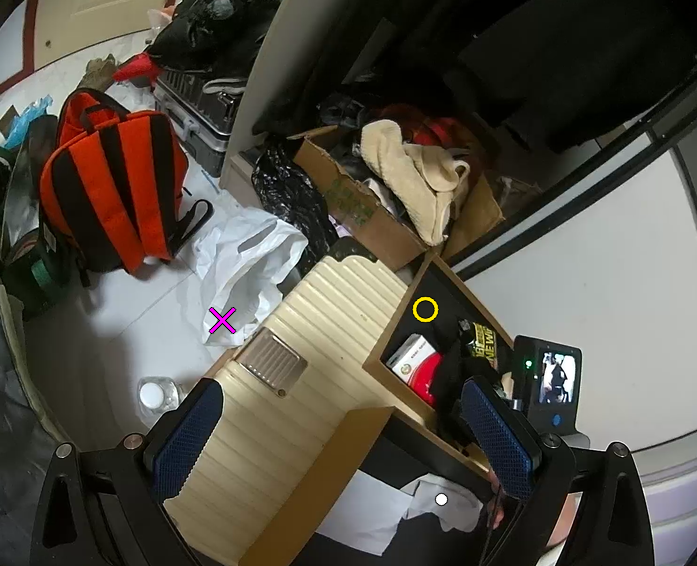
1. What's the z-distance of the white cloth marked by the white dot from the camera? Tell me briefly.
Looks like 0.281 metres.
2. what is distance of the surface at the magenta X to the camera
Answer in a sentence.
That's 0.369 metres.
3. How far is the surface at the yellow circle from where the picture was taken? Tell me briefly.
Roughly 0.413 metres from the viewpoint.
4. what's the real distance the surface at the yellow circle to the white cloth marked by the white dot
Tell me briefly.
~0.273 metres
